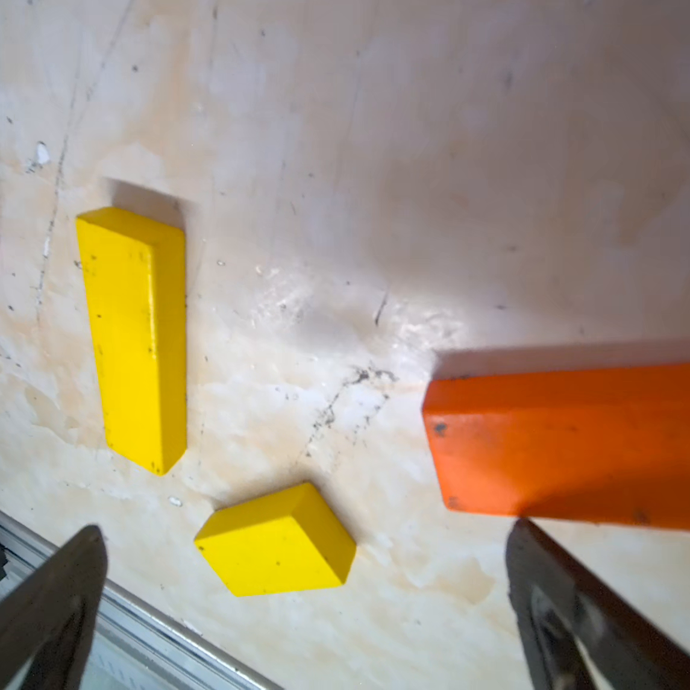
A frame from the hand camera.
Width-wise, the long yellow bar seen at 132,249 comes in at 3.2 cm.
